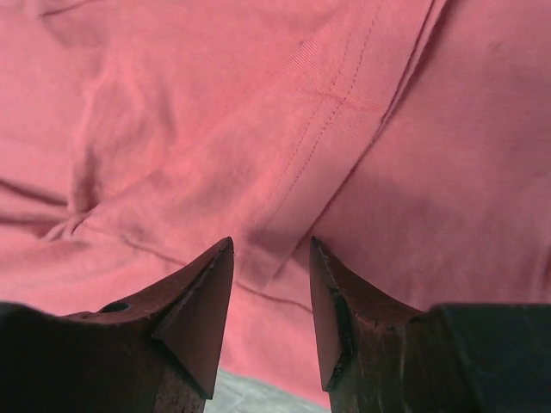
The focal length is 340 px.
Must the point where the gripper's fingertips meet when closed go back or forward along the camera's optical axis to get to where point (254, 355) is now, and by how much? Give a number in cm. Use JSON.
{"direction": "forward", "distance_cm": 5.2}

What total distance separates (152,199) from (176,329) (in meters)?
0.10

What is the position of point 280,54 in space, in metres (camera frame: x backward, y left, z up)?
(-0.120, 0.001, 0.053)

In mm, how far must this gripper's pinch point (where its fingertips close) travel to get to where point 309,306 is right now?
45

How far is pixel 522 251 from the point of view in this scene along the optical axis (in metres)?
0.12

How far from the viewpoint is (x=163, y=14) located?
12.6cm

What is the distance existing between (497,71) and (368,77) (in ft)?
0.12

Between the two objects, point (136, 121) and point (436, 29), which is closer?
point (436, 29)

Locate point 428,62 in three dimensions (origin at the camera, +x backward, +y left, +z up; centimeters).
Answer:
(-10.5, -4.6, 4.4)

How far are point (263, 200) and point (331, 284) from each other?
6.3cm

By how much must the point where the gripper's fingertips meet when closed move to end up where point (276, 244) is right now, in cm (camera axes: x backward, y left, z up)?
(-0.5, -0.3, 0.0)

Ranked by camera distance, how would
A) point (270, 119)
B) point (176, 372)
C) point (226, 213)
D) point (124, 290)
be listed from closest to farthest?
1. point (176, 372)
2. point (270, 119)
3. point (226, 213)
4. point (124, 290)

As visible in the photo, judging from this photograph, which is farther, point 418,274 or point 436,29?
point 418,274

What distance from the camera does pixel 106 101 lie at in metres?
0.15

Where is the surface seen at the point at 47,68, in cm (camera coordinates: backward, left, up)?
(-15.6, 10.9, 6.3)

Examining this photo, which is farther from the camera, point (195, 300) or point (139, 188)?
point (139, 188)

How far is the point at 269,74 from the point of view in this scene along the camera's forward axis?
12.4 cm

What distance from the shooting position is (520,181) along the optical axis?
10.9 centimetres

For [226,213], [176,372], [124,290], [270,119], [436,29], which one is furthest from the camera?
[124,290]

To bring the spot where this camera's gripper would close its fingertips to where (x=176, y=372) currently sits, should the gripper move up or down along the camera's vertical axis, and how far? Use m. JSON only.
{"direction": "down", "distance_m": 0.018}

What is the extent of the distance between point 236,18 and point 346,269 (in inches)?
3.75

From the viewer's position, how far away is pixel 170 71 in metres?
0.14

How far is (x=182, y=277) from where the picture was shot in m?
0.10

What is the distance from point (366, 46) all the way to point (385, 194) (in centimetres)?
5.4

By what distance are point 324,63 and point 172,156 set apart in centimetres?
8.0

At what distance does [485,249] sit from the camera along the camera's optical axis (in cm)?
12.3

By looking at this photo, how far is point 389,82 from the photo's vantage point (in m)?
0.11
